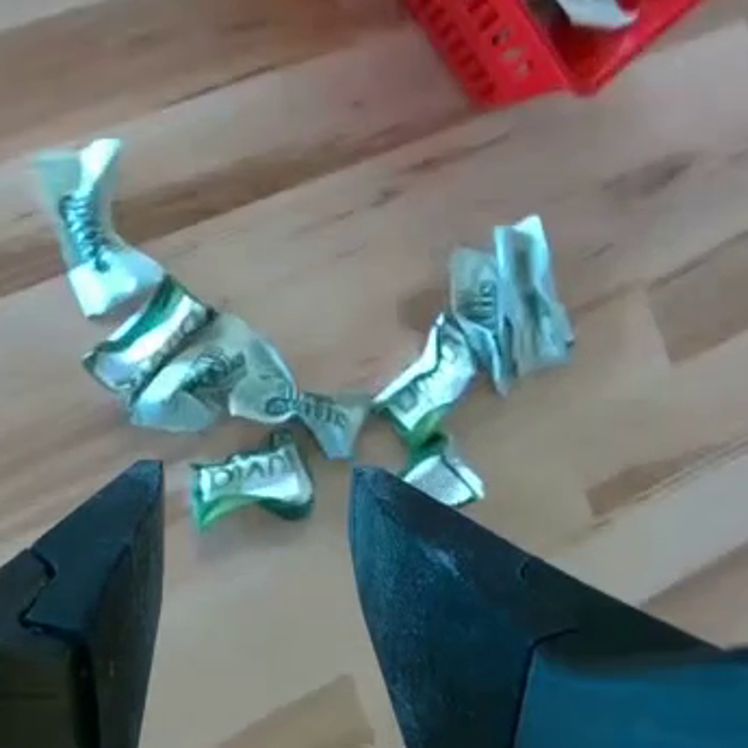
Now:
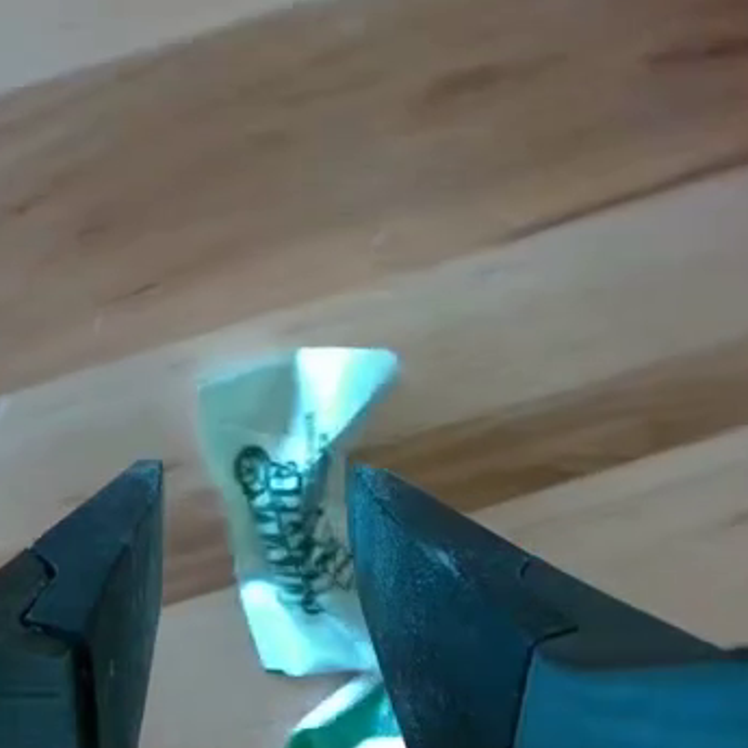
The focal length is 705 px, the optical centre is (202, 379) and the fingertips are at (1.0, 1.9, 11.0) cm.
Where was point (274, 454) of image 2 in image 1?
[76, 196]
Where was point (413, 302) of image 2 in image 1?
[127, 133]
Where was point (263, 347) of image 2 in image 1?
[63, 154]
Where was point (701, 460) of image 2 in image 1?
[276, 203]
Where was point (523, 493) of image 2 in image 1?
[195, 222]
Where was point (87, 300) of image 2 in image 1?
out of view
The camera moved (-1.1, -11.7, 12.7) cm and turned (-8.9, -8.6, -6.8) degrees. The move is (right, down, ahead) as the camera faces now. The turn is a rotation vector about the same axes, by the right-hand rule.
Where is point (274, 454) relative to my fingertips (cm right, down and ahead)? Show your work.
Match in image 1: (76, 196)
Lens distortion: small
Corrected for the turn = (76, 196) rotated by (8.9, 8.6, 6.8) degrees = (209, 68)
Parallax in y = 68 − 454 = -386 px
Pixels from centre = 68 − 379 = -311 px
Depth = (focal length × move down − pixels from centre × move ahead) / parallax = (705 × (-11.7) − (-311) × 12.7) / (-386) = (-8248.5 − (-3949.7)) / (-386) = -4298.8 / (-386) = 11.1 cm
Right of the camera = (x − centre x) × depth / focal length = (274 − 202) × 11.1 / 705 = 1.1 cm
Down from the camera = (y − centre y) × depth / focal length = (454 − 379) × 11.1 / 705 = 1.2 cm
Offset = (right, down, depth) − fingertips = (1.1, 1.2, 11.1) − (1.0, 1.9, 11.0) = (0.1, -0.7, 0.1) cm
Between the fingers? yes
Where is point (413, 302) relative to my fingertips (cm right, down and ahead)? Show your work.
Match in image 1: (127, 133)
Lens distortion: small
Corrected for the turn = (127, 133) rotated by (8.9, 8.6, 6.8) degrees = (270, 1)
Parallax in y = 1 − 302 = -301 px
Pixels from centre = 1 − 379 = -378 px
Depth = (focal length × move down − pixels from centre × move ahead) / parallax = (705 × (-11.7) − (-378) × 12.7) / (-301) = (-8248.5 − (-4800.6)) / (-301) = -3447.9 / (-301) = 11.5 cm
Right of the camera = (x − centre x) × depth / focal length = (413 − 202) × 11.5 / 705 = 3.4 cm
Down from the camera = (y − centre y) × depth / focal length = (302 − 379) × 11.5 / 705 = -1.3 cm
Offset = (right, down, depth) − fingertips = (3.4, -1.3, 11.5) − (1.0, 1.9, 11.0) = (2.4, -3.2, 0.5) cm
Between the fingers? no
